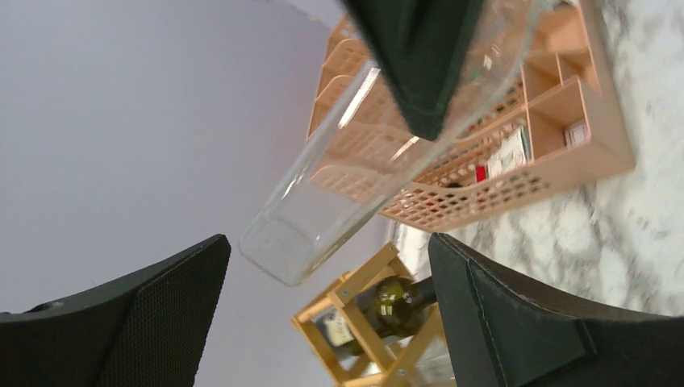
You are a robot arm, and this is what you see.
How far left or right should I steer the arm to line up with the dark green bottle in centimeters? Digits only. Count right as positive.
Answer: 6.3
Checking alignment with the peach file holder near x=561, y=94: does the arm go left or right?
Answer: right
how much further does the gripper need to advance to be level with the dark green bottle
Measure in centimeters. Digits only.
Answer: 8.4
